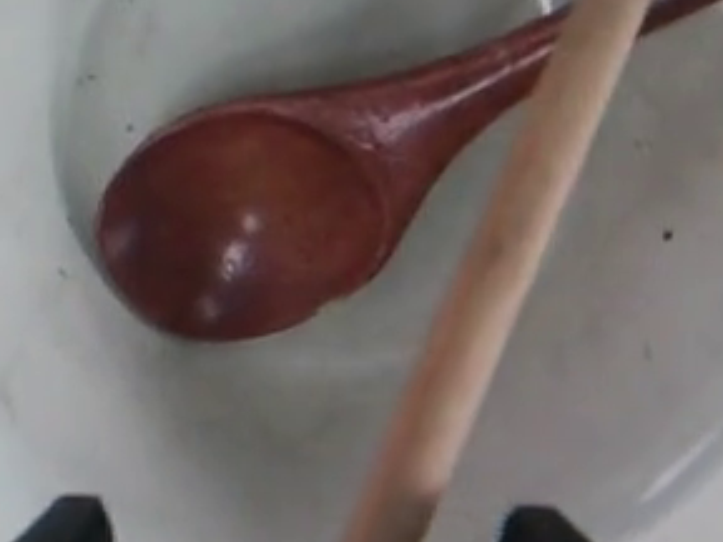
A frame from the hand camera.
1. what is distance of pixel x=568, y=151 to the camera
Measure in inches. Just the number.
4.7
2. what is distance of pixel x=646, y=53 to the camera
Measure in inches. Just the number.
7.1
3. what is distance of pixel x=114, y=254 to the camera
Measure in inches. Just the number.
7.2
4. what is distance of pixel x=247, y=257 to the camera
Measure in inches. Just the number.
7.0
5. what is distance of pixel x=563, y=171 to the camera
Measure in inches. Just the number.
4.7
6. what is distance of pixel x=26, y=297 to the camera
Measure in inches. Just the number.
7.0
